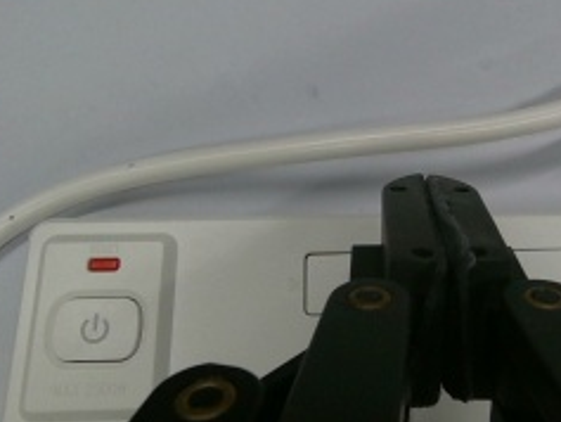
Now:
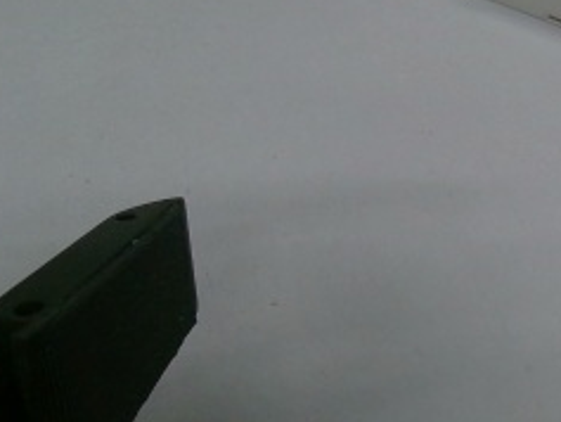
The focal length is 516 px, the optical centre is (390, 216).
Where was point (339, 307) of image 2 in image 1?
out of view
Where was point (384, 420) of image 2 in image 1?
out of view
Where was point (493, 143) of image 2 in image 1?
out of view
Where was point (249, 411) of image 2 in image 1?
out of view
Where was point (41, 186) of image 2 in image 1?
out of view
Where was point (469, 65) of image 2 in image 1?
out of view
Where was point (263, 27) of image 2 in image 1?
out of view
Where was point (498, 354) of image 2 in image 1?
out of view
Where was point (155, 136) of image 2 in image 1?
out of view
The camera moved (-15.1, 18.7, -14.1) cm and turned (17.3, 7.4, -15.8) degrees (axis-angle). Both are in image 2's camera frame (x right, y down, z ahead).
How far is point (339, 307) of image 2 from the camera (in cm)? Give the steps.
Same point in image 1: out of view, so can't triangulate
Depth ≈ 13.3 cm
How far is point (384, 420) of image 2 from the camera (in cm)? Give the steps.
Same point in image 1: out of view, so can't triangulate
Depth ≈ 12.2 cm
